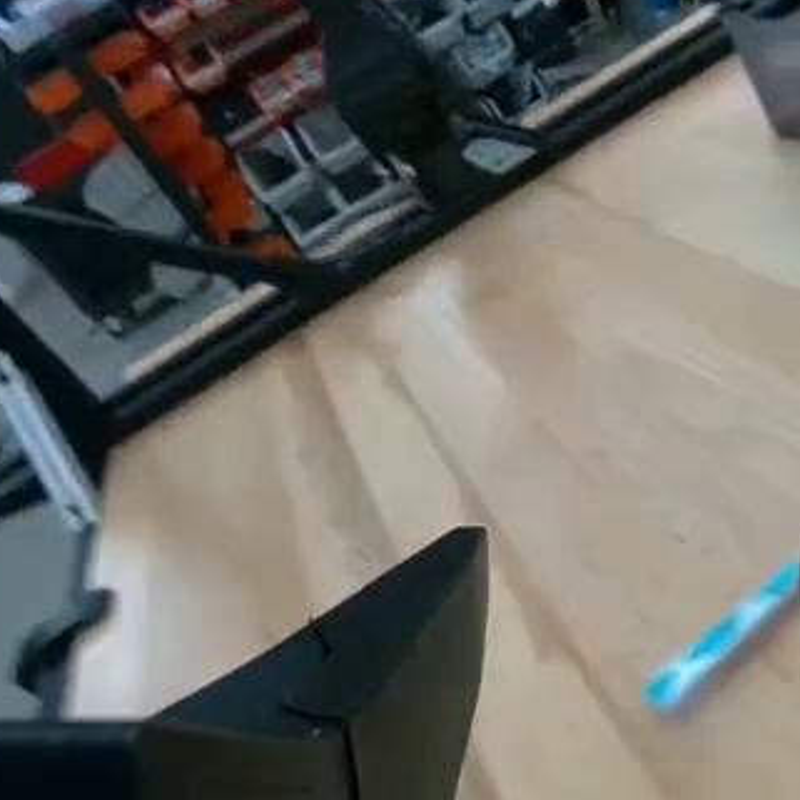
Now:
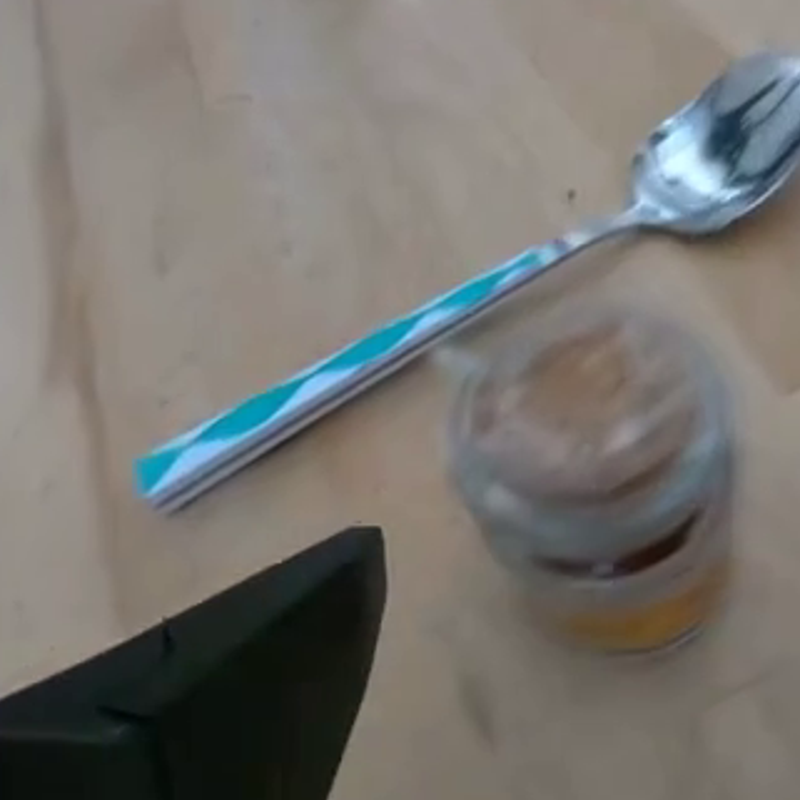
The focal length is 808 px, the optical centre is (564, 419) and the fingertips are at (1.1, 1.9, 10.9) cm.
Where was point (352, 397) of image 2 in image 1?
[774, 618]
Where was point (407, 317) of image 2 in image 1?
[790, 561]
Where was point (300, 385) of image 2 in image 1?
[738, 615]
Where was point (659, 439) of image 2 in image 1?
out of view
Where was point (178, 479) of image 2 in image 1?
[684, 687]
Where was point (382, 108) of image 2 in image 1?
[704, 436]
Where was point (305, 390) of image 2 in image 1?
[746, 615]
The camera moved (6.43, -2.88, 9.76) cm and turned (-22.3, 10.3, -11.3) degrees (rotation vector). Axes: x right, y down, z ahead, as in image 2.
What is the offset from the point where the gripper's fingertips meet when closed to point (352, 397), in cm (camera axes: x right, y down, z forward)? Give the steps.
Match in image 1: (774, 618)
Lens distortion: small
Without the rotation = (774, 618) rotated by (22.3, -10.3, 11.3) degrees = (610, 320)
Shift in x = 610 - 352 = 258 px
Pixels from centre = 610 - 564 = 46 px
Depth = (focal length * move right - pixels from centre * move ahead) / shift = (808 * 6.43 - 46 * 9.76) / 258 = (5195.44 - 448.96) / 258 = 4746.48 / 258 = 18.4 cm
Right of the camera = (x - centre x) * depth / focal length = (352 - 564) * 18.4 / 808 = -4.8 cm
Down from the camera = (y - centre y) * depth / focal length = (397 - 419) * 18.4 / 808 = -0.5 cm
Offset = (right, down, depth) - fingertips = (-4.8, -0.5, 18.4) - (1.1, 1.9, 10.9) = (-5.9, -2.4, 7.5) cm
Between the fingers? no
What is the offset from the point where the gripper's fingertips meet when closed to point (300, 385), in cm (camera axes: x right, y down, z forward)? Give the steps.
Match in image 1: (738, 615)
Lens distortion: small
Without the rotation = (738, 615) rotated by (22.3, -10.3, 11.3) degrees = (578, 311)
Shift in x = 578 - 300 = 278 px
Pixels from centre = 578 - 564 = 14 px
Depth = (focal length * move right - pixels from centre * move ahead) / shift = (808 * 6.43 - 14 * 9.76) / 278 = (5195.44 - 136.64) / 278 = 5058.8 / 278 = 18.2 cm
Right of the camera = (x - centre x) * depth / focal length = (300 - 564) * 18.2 / 808 = -5.9 cm
Down from the camera = (y - centre y) * depth / focal length = (385 - 419) * 18.2 / 808 = -0.8 cm
Offset = (right, down, depth) - fingertips = (-5.9, -0.8, 18.2) - (1.1, 1.9, 10.9) = (-7.0, -2.7, 7.3) cm
Between the fingers? no
